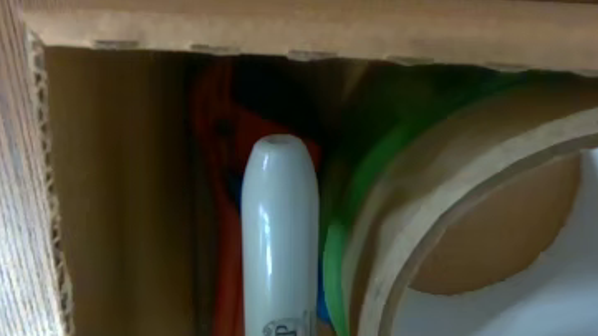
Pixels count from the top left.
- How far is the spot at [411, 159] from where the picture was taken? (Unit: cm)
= 9.9
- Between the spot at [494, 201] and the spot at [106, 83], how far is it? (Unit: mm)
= 128
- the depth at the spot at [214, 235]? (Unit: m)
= 0.162
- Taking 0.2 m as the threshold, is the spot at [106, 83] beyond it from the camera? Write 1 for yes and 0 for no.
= 0
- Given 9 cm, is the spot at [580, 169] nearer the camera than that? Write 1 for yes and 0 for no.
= 0
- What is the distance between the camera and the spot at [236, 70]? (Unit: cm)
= 14.0
